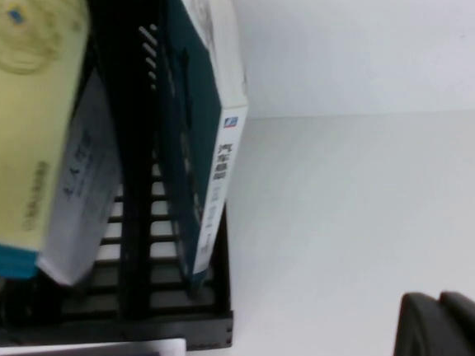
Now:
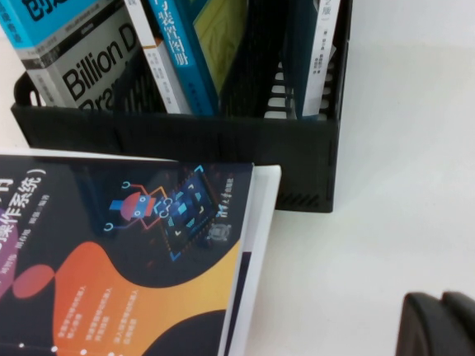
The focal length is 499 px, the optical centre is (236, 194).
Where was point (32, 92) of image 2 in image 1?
out of view
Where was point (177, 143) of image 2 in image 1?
[80, 338]
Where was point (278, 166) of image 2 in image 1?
[182, 339]
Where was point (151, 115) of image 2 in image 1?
[48, 328]
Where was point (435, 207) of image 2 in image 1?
[316, 323]
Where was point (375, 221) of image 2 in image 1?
[269, 348]
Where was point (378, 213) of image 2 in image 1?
[271, 338]
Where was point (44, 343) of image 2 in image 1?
out of view
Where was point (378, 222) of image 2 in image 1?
[272, 350]
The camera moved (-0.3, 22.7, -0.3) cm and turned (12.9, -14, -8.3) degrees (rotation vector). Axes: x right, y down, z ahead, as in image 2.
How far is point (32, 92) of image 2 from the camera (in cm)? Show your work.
Match in image 1: out of view, so can't triangulate
Estimated depth ≈ 41.3 cm
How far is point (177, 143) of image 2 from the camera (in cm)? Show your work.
Match in image 1: (80, 338)
Lens distortion: small
With the camera's turn undone = (80, 338) rotated by (-12.9, 14, 8.3) degrees = (171, 442)
Shift in y = 442 - 143 = 299 px
Pixels from centre = 442 - 194 = 248 px
Depth = (focal length × move down - pixels from centre × move ahead) / shift = (499 × 22.7 - 248 × (-0.3)) / 299 = (11327.3 - (-74.4)) / 299 = 11401.7 / 299 = 38.1 cm
